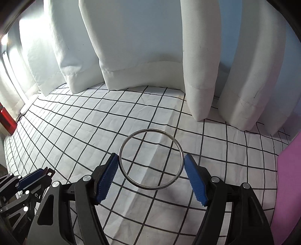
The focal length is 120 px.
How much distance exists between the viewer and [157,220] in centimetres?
10.9

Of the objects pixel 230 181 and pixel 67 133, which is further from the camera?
pixel 67 133

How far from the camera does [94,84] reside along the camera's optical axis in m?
0.30

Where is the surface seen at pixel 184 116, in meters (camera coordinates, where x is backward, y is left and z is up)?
(-0.204, -0.062, 0.022)

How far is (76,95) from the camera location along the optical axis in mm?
286

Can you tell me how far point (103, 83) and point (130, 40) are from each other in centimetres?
17.3

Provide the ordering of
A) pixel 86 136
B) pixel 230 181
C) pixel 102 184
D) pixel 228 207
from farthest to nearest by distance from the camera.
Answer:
pixel 86 136
pixel 230 181
pixel 228 207
pixel 102 184

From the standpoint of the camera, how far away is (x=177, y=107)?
0.22 m

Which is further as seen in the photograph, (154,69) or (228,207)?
(154,69)

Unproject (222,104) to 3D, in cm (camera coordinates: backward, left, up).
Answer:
(-19.5, -14.3, 4.6)

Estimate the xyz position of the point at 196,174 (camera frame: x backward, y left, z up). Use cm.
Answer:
(-8.2, -3.6, -3.7)

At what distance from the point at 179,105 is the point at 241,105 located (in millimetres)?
119

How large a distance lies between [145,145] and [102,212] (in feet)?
0.39

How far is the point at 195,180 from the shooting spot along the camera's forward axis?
8.2 centimetres

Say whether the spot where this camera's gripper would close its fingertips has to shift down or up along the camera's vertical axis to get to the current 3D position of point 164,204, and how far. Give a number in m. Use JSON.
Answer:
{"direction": "down", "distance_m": 0.059}

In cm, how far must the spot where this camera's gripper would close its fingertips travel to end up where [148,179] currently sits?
3.4

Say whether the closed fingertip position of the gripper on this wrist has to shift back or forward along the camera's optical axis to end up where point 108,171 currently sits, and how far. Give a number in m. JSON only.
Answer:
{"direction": "back", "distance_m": 0.043}

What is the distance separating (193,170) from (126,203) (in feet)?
0.32

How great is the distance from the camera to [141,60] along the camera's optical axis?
0.687ft

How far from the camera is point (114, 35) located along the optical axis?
154 millimetres

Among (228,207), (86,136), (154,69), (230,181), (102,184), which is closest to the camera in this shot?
(102,184)

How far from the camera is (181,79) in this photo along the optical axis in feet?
0.77

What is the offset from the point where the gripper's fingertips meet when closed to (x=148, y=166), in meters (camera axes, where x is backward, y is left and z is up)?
(-0.025, 0.004, -0.016)

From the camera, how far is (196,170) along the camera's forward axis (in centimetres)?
8.5

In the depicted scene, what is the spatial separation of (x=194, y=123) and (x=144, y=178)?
0.406 ft

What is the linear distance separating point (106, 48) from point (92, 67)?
0.12 m
